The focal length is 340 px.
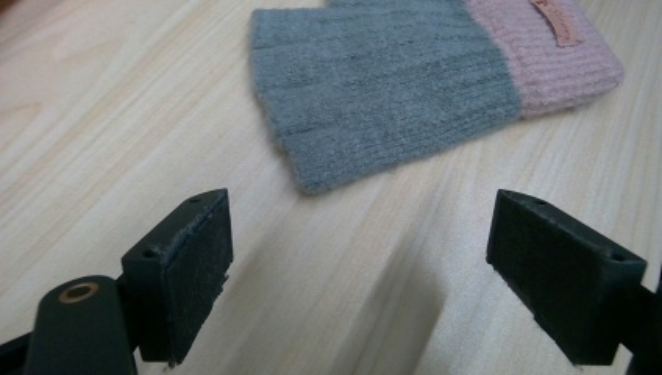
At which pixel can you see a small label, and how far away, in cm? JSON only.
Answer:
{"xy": [559, 21], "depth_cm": 15.2}

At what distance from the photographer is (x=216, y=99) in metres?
0.140

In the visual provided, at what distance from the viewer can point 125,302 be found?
6.2 cm

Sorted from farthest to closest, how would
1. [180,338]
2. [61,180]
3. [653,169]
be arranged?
[653,169], [61,180], [180,338]

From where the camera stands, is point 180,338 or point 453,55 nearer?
point 180,338

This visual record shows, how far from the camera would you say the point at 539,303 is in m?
0.076

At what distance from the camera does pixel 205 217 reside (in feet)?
0.251

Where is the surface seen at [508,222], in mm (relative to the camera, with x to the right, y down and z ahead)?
(46, 9, 87)

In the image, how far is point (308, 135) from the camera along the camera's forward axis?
12.9 cm

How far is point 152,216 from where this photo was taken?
0.118 metres

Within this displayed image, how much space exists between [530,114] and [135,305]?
161mm

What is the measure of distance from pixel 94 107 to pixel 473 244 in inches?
6.13

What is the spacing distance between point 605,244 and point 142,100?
0.154m

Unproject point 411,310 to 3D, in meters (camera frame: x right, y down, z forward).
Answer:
(0.027, 0.041, 0.113)

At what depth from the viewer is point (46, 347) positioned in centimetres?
4.7

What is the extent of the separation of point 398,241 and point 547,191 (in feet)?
0.221

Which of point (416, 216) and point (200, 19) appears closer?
point (416, 216)

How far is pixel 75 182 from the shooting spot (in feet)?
0.395
